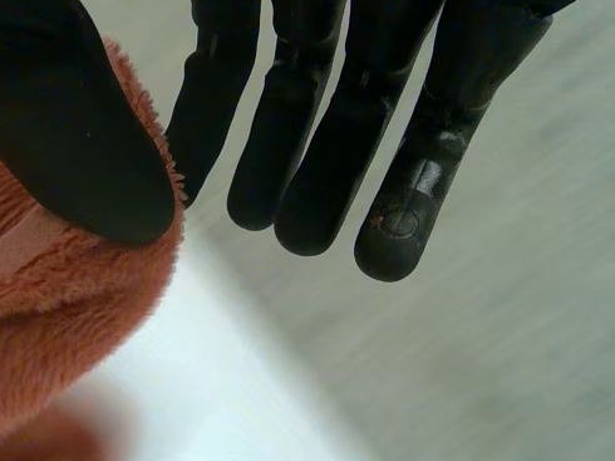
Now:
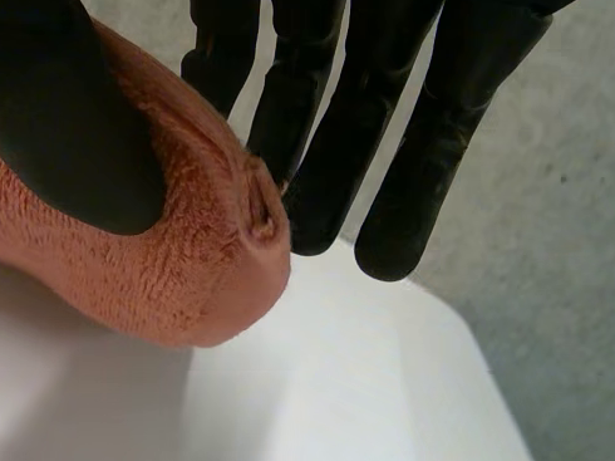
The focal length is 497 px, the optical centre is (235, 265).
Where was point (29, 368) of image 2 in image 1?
out of view
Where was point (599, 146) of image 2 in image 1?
out of view
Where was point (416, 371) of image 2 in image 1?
out of view
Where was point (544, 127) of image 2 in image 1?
out of view
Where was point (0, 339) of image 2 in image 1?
out of view
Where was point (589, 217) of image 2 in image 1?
out of view
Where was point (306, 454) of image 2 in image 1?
out of view
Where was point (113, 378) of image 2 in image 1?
out of view
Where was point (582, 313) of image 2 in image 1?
out of view
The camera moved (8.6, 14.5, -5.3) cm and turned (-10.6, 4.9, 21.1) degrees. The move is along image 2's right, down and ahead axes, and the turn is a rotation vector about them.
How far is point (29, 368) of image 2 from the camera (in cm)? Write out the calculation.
Same point in image 1: out of view, so can't triangulate
Depth by eye ≈ 21.4 cm
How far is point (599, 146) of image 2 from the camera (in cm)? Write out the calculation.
Same point in image 1: out of view, so can't triangulate
Depth by eye ≈ 58.0 cm
